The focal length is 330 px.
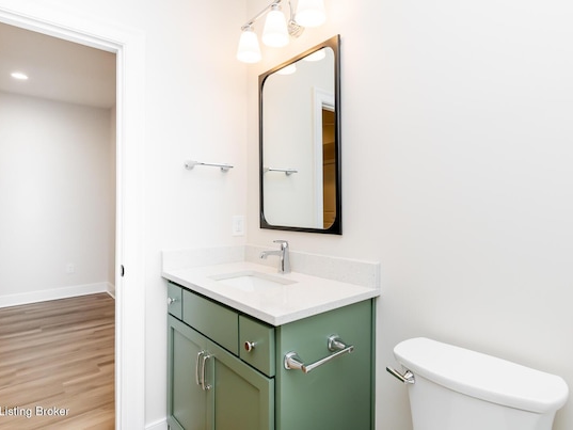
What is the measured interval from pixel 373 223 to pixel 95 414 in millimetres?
1879

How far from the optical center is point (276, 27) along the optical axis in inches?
59.3

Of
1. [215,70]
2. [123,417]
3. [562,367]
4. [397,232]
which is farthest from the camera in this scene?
[215,70]

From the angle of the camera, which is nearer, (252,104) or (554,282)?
(554,282)

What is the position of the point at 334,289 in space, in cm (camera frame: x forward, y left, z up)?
(131, -19, -30)

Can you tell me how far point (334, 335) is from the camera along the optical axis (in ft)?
3.83

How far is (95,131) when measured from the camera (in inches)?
169

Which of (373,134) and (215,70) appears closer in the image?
(373,134)

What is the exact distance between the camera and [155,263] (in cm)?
167

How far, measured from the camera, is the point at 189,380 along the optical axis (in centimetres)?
150

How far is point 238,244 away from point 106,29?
1.22 metres

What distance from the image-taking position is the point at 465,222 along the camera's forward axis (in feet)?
3.43

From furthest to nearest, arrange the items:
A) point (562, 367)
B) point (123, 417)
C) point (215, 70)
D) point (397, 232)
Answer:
point (215, 70)
point (123, 417)
point (397, 232)
point (562, 367)

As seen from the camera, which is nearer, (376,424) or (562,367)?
(562,367)

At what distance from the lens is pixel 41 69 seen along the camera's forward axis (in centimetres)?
309

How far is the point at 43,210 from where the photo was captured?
155 inches

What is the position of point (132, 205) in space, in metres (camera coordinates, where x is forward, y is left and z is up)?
(1.59, 0.72, 0.05)

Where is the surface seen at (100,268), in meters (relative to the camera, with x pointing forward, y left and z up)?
(4.41, 2.40, -0.69)

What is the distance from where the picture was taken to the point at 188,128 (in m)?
1.77

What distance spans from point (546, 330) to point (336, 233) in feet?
2.62

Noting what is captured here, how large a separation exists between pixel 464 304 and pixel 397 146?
599 mm

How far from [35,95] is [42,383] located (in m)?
3.15

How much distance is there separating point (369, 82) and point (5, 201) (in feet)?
13.6
